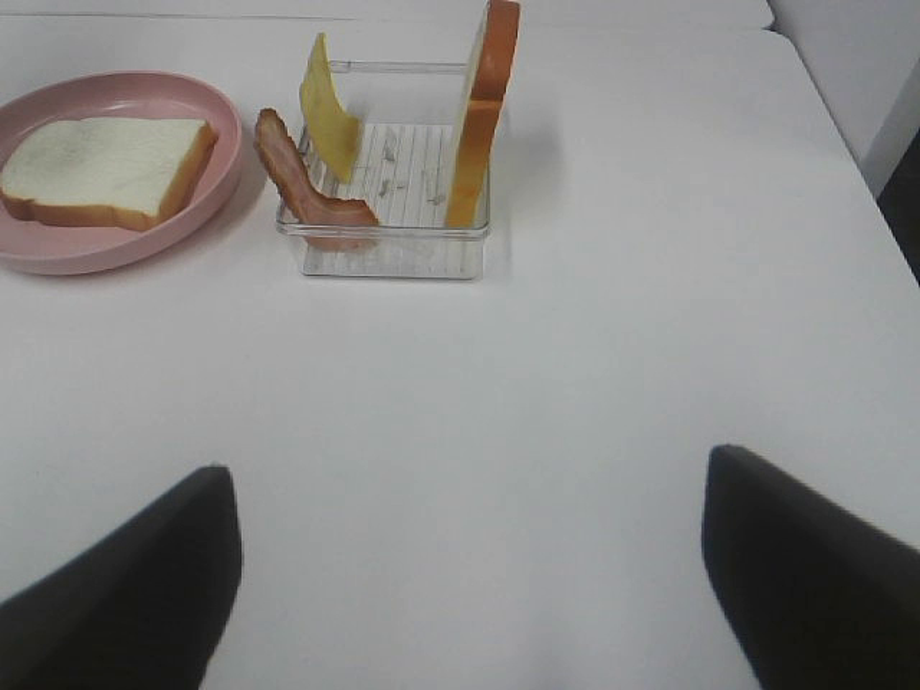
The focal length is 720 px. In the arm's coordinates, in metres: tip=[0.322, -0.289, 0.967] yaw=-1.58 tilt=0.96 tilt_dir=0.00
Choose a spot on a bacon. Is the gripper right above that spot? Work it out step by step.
Bacon: at (318, 209)
Where the gripper would land: below the picture
Offset right in the picture ≈ -0.086 m
Offset up in the picture ≈ 0.275 m
Picture right, in the arm's axes = (cos(yaw), sin(yaw)) = (cos(-1.58), sin(-1.58)) = (-0.009, -1.000)
Picture up, in the arm's axes = (-sin(yaw), cos(yaw)) = (1.000, -0.009)
Move = offset right × picture right + offset up × picture up = -0.086 × (-0.009, -1.000) + 0.275 × (1.000, -0.009) = (0.276, 0.084) m
Goal = tip + move = (0.322, -0.289) + (0.276, 0.084) = (0.598, -0.205) m
Length of the move = √(0.276² + 0.084²) = 0.288 m
Lined up (within 0.02 m)? 0.288 ≥ 0.02, so no
